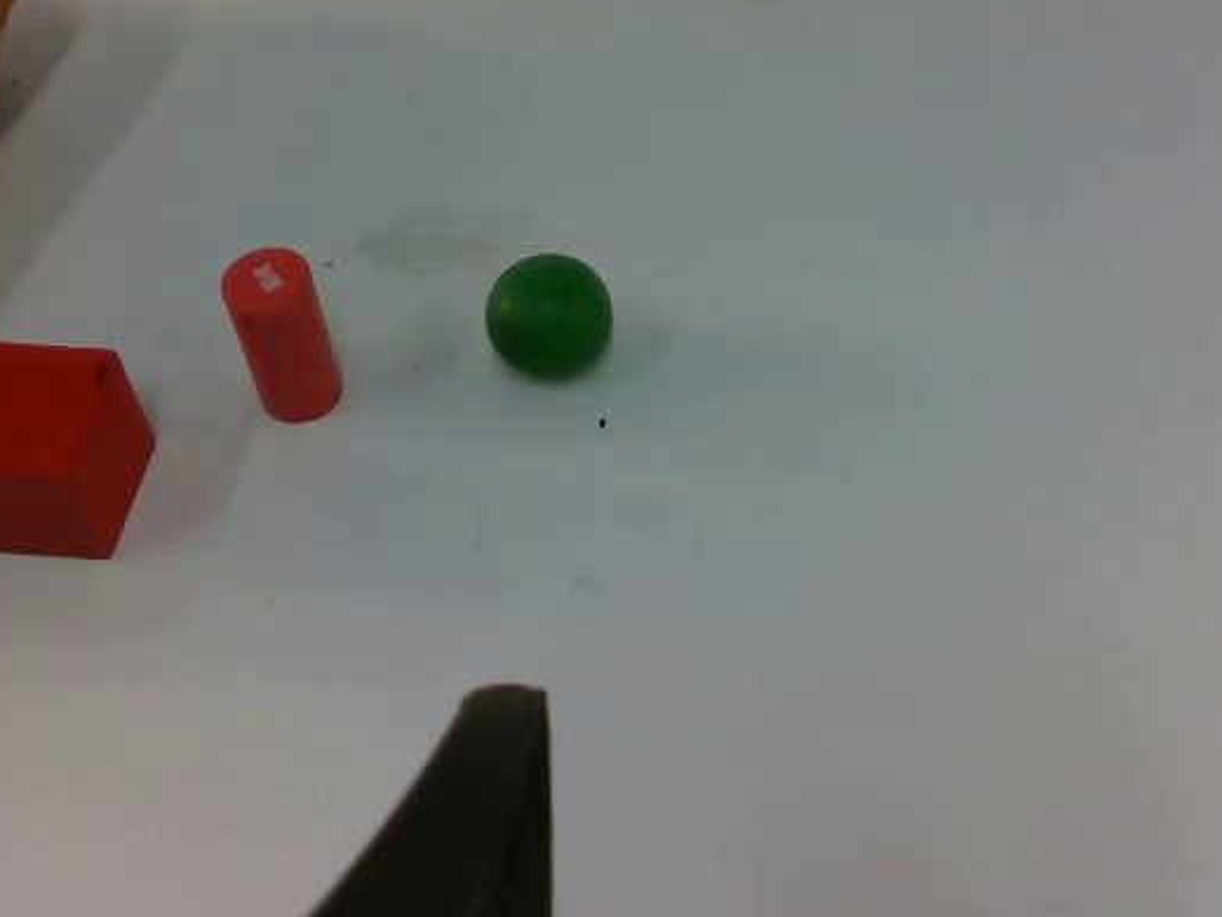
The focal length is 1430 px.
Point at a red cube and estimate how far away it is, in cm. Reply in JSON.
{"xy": [31, 459], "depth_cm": 42.6}
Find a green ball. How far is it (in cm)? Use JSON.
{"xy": [548, 318], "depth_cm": 48.4}
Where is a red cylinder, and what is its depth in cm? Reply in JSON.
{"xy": [271, 299], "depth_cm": 45.6}
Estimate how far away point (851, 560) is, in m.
0.46
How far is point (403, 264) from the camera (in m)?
0.55
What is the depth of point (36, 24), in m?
0.65
